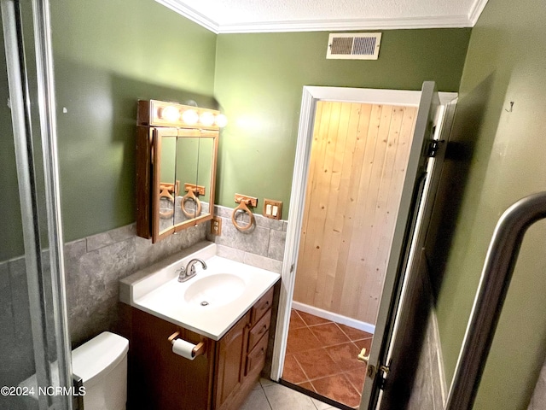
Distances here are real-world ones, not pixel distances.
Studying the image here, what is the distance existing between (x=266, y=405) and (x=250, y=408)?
12cm

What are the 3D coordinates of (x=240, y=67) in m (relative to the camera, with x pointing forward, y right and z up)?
(2.12, -0.22, 0.91)

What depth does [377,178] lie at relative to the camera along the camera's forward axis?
279cm

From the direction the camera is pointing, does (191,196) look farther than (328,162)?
No

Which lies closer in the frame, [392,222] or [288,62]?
[288,62]

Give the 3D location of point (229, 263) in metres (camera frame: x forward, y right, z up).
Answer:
(2.33, -0.31, -0.43)

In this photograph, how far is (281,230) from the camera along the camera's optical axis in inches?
85.7

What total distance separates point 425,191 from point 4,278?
1.63 meters

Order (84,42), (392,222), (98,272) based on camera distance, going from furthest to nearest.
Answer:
(392,222), (98,272), (84,42)

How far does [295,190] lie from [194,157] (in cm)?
68

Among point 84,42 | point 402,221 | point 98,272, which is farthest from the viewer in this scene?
point 98,272

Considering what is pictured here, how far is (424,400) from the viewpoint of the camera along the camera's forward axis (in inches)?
42.2

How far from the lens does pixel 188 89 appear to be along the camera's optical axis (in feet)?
6.55

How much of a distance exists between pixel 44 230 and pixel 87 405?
3.32ft

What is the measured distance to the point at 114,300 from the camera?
174 cm

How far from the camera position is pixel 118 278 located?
5.68 ft

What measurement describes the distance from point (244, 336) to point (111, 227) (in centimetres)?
99

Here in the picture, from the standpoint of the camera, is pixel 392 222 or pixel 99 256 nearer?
pixel 99 256

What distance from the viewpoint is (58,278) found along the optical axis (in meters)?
0.84

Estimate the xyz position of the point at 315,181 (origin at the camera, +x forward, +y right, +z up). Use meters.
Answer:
(3.04, 0.40, 0.22)

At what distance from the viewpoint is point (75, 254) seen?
1473mm

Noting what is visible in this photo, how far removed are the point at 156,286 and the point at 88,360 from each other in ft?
1.69

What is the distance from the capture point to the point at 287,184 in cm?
212
